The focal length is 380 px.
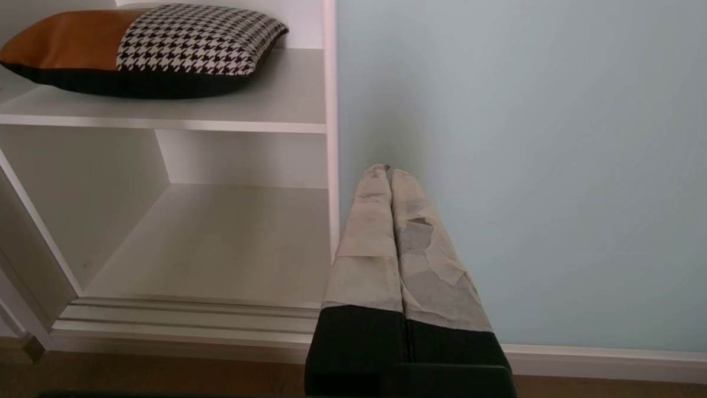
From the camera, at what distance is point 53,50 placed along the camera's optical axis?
625 millimetres

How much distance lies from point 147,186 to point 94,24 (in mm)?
502

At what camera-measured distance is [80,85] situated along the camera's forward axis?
62.6cm

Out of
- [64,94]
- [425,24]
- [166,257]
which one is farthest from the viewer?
[166,257]

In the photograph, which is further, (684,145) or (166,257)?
(166,257)

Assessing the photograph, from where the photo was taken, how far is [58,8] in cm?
76.9

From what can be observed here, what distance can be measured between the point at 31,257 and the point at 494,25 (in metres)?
0.915

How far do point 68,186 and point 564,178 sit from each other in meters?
0.952

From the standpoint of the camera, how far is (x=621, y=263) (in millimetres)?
643

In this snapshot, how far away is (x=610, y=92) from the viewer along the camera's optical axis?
1.582 ft

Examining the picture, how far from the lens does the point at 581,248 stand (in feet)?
2.061

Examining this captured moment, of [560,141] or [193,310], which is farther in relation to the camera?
[193,310]

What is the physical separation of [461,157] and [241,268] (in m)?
0.618

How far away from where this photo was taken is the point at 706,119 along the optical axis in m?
0.497

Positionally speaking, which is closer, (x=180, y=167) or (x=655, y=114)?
(x=655, y=114)

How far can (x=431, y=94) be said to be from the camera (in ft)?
1.630

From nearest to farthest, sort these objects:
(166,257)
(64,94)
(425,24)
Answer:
(425,24)
(64,94)
(166,257)

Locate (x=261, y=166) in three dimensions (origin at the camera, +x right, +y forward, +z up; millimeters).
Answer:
(-285, 1174, 98)

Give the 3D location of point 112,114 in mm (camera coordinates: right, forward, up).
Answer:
(-385, 600, 135)

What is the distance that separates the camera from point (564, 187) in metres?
0.564

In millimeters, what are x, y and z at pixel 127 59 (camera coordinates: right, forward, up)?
(-374, 624, 230)

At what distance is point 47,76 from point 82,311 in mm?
507

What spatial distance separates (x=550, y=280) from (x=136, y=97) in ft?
2.583
